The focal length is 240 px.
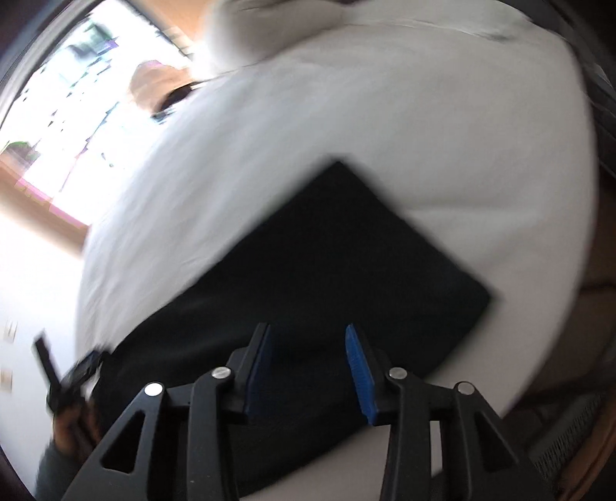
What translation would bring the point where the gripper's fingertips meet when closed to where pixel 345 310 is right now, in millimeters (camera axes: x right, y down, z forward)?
(23, -7, 24)

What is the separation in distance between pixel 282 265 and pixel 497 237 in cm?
16.7

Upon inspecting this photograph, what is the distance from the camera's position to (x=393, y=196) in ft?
0.57

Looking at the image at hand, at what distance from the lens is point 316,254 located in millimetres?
181

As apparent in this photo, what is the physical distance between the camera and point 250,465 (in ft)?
0.41

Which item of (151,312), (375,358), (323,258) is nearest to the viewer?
(375,358)

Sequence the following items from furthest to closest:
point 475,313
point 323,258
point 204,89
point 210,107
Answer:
1. point 204,89
2. point 210,107
3. point 323,258
4. point 475,313

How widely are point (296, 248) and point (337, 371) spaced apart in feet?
0.33

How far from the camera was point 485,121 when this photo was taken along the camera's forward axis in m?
0.16

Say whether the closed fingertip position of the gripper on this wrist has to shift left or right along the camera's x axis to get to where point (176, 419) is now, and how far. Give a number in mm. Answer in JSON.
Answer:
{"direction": "left", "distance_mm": 48}

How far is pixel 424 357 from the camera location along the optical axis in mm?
120

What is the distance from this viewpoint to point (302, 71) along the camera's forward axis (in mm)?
386

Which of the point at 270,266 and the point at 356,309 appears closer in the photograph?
the point at 356,309

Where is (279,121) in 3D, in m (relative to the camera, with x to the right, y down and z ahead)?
(-0.045, -0.215, 0.303)

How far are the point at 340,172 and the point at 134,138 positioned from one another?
2.46 metres

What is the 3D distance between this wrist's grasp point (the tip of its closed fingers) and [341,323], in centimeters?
3.0

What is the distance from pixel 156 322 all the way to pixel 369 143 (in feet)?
0.99

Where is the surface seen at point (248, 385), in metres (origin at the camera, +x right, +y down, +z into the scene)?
(-0.021, 0.041, 0.072)

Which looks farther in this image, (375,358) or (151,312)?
(151,312)

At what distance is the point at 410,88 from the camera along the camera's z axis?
0.23 m

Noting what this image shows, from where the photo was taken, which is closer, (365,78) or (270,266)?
(270,266)

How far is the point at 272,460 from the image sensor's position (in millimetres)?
124

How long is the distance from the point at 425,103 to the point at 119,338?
539 mm

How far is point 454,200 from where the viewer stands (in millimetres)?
150

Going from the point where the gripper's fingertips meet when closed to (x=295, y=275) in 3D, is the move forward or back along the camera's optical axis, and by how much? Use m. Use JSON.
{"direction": "forward", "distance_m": 0.052}

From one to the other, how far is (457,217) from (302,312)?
13.3 cm

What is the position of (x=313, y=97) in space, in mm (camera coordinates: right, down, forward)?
(6, -265, 302)
